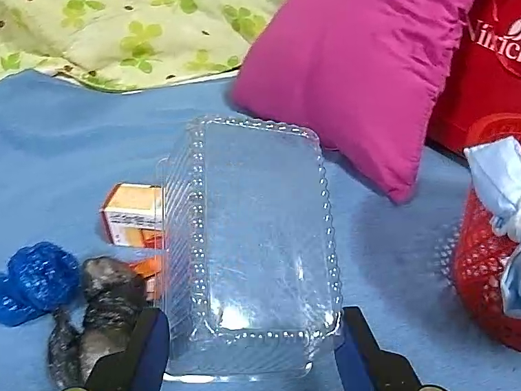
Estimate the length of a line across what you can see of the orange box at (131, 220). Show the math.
Physical size ≈ 6.4 cm
Endpoints: (131, 184), (131, 246)
Size in the image = 246 − 184 = 62 px
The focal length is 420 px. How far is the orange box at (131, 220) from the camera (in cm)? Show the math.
Distance = focal length × physical size / size in the image = 420 × 6.4 / 62 = 43.4 cm
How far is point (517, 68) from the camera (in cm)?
42.7
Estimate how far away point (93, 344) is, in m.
0.283
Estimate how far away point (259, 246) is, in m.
0.112
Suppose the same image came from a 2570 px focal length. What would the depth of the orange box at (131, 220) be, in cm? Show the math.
Distance = focal length × physical size / size in the image = 2570 × 6.4 / 62 = 265.3 cm
